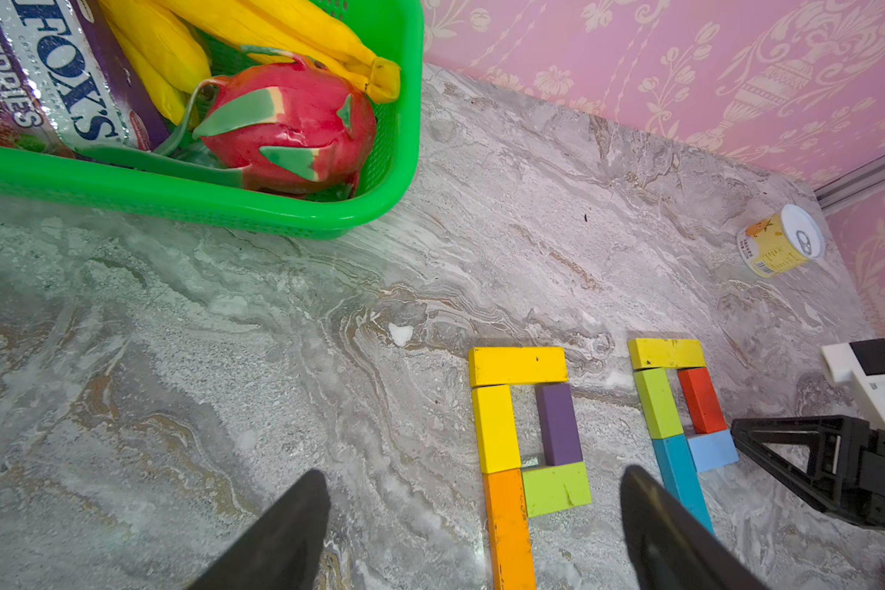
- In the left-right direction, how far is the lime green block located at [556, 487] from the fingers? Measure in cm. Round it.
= right 7
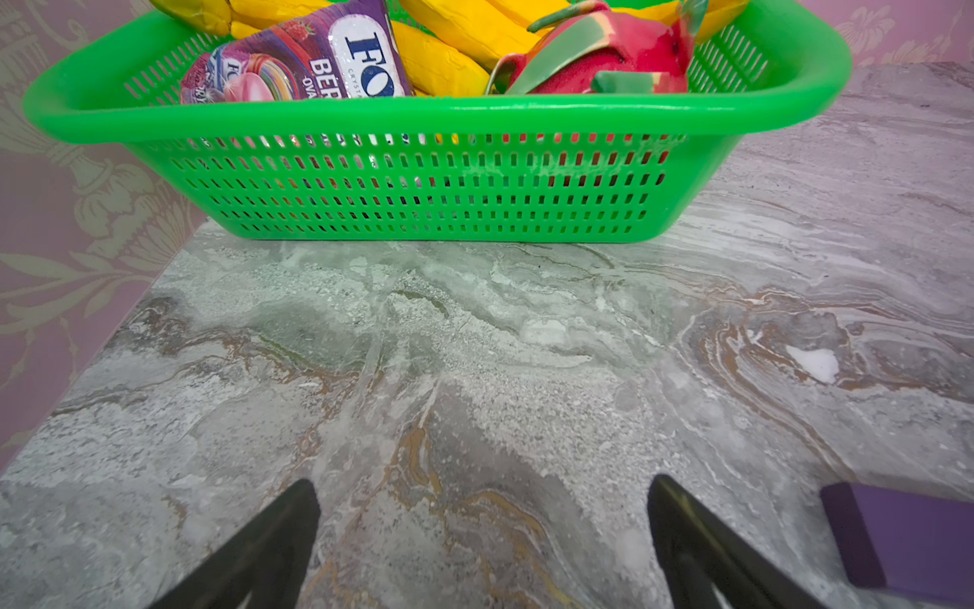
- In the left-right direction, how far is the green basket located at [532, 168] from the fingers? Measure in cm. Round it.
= right 2
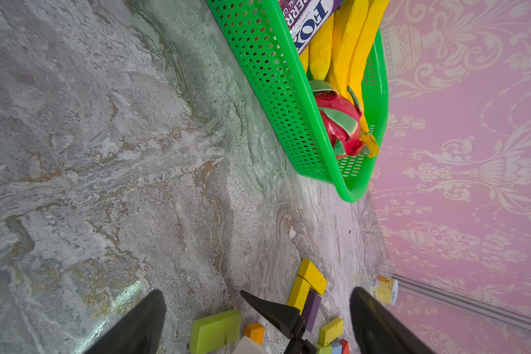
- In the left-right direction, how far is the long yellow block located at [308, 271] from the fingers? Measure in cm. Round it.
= right 9
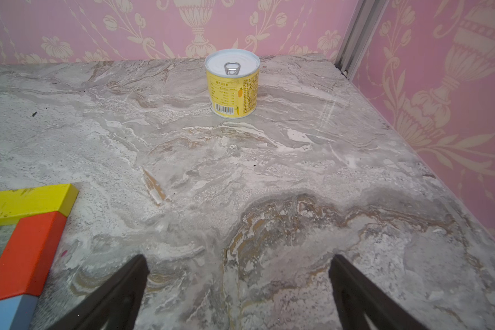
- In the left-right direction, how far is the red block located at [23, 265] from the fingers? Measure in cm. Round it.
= left 16
